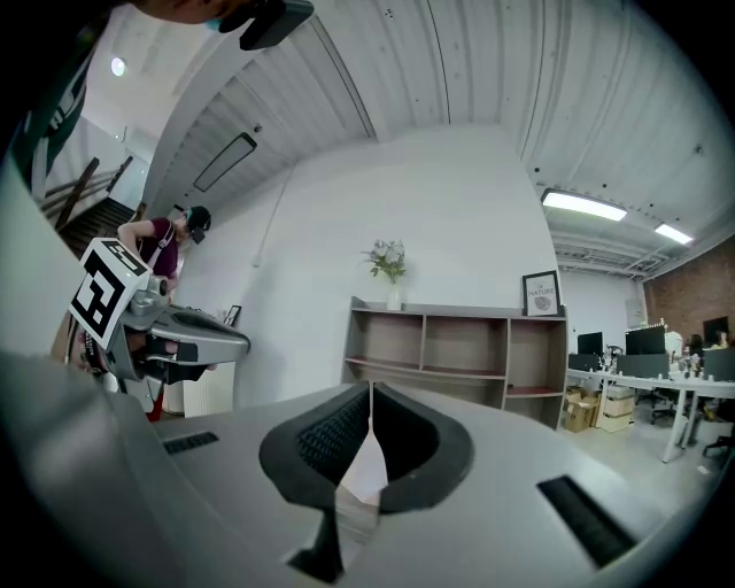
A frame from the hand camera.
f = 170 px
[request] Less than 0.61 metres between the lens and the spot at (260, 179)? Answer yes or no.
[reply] No.
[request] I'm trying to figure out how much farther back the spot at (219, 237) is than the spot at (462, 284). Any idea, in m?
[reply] ~0.846 metres.
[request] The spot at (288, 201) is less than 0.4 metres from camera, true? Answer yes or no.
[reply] No.
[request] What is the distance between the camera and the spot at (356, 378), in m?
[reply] ~0.592 metres.
